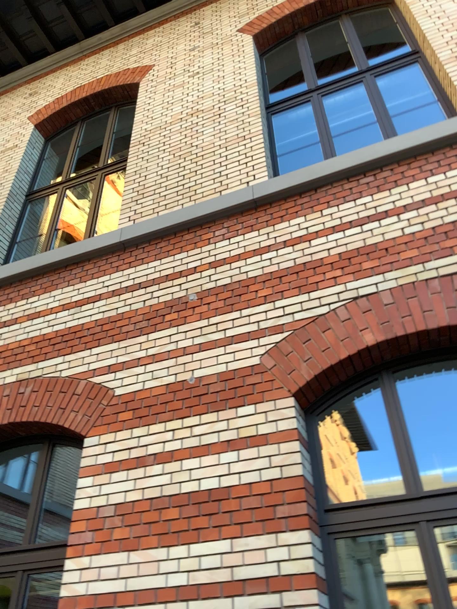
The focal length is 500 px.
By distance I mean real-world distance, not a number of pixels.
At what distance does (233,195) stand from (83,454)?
2.44m

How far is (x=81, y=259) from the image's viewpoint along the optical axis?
4.83 metres

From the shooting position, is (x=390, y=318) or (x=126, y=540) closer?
(x=126, y=540)

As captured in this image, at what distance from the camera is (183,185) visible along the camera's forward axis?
4.91 m

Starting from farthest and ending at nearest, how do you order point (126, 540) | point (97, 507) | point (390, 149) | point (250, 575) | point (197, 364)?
point (390, 149), point (197, 364), point (97, 507), point (126, 540), point (250, 575)

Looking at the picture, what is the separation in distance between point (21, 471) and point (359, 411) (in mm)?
2718

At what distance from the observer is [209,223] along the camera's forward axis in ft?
14.6

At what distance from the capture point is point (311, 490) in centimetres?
289

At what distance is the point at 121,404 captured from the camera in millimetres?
3611

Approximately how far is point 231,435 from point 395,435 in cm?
126

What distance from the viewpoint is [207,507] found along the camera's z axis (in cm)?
295

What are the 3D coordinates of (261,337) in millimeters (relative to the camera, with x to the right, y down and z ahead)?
(241, 277, 3521)

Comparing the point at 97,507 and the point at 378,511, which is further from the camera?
the point at 97,507

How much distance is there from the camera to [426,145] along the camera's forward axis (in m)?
3.93

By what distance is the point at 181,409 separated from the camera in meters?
3.41

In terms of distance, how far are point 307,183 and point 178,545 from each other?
2909 mm

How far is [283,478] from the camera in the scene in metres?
2.90

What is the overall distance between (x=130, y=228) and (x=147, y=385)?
5.75 ft

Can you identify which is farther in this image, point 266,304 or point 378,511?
point 266,304

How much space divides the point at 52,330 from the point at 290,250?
217 cm

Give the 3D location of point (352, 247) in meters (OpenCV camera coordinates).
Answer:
(0.92, -0.38, 3.71)

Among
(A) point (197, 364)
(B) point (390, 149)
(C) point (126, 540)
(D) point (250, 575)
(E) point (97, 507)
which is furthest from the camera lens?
(B) point (390, 149)

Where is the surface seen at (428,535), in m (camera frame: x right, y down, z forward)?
(1.07, 1.27, 2.68)
